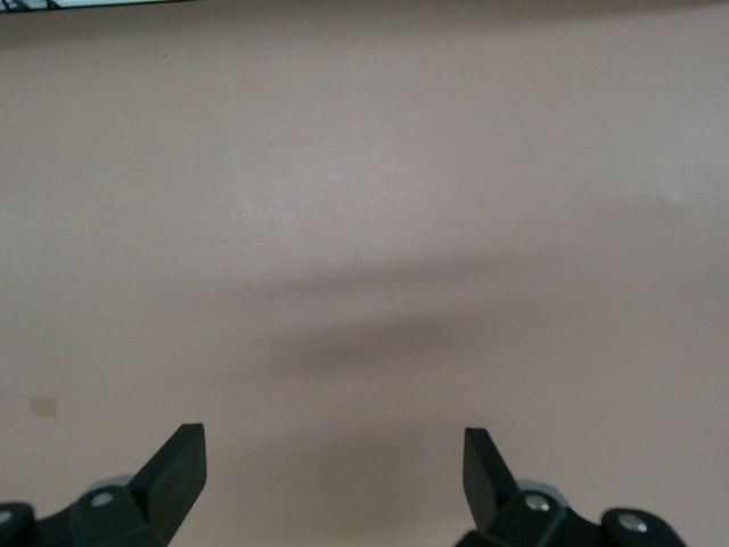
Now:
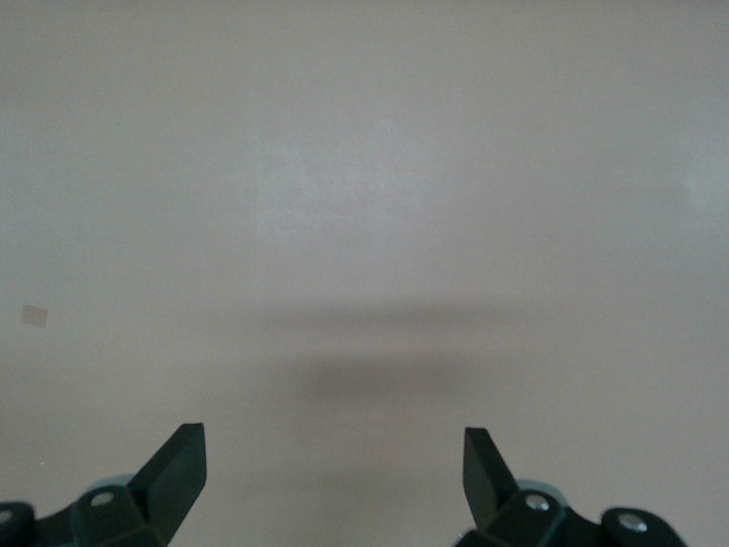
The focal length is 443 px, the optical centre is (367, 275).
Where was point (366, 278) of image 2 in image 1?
[373, 332]
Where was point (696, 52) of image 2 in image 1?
[676, 74]
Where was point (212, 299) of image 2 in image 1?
[221, 369]
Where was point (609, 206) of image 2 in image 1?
[605, 234]
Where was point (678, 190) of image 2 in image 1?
[671, 211]
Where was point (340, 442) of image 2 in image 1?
[363, 493]
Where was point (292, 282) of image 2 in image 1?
[299, 343]
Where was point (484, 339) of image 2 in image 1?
[495, 377]
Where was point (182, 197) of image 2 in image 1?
[180, 272]
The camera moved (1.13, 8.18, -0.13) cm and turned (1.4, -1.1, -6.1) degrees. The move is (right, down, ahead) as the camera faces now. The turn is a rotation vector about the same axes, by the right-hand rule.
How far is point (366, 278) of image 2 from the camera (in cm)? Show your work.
In image 1: (373, 332)
Lens distortion: small
Without the rotation = (373, 332) rotated by (-1.4, 1.1, 6.1) degrees = (375, 344)
Parallax in y = 344 - 278 = 66 px
Pixels from centre = 344 - 275 = 69 px
Depth = (focal length * move down - pixels from centre * move ahead) / parallax = (443 * 8.18 - 69 * (-0.13)) / 66 = (3623.74 - (-8.97)) / 66 = 3632.71 / 66 = 55.0 cm
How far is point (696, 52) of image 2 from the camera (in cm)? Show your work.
In image 1: (676, 74)
Lens distortion: small
Without the rotation = (676, 74) rotated by (-1.4, 1.1, 6.1) degrees = (705, 119)
Parallax in y = 119 - 52 = 67 px
Pixels from centre = 119 - 275 = -156 px
Depth = (focal length * move down - pixels from centre * move ahead) / parallax = (443 * 8.18 - (-156) * (-0.13)) / 67 = (3623.74 - 20.28) / 67 = 3603.46 / 67 = 53.8 cm
